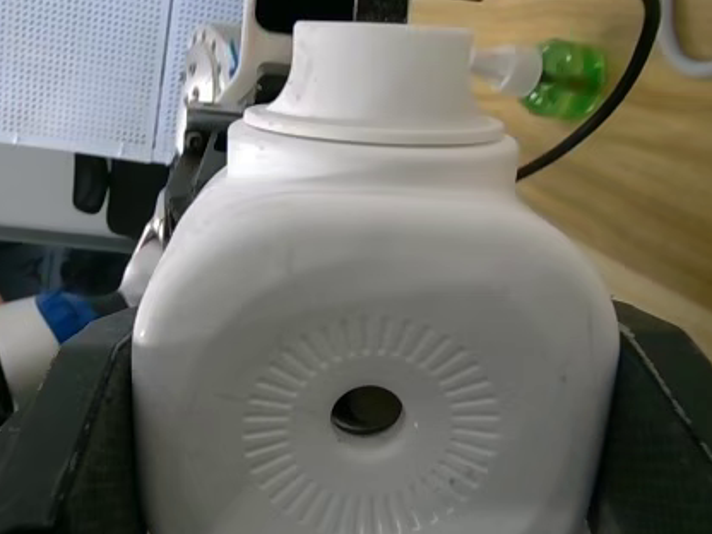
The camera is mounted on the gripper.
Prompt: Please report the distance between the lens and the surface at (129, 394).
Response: 7.9 cm

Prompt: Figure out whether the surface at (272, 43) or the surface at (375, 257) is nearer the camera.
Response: The surface at (375, 257)

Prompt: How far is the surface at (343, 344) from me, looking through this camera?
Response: 7.7 cm

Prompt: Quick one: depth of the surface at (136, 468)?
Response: 8.1 cm

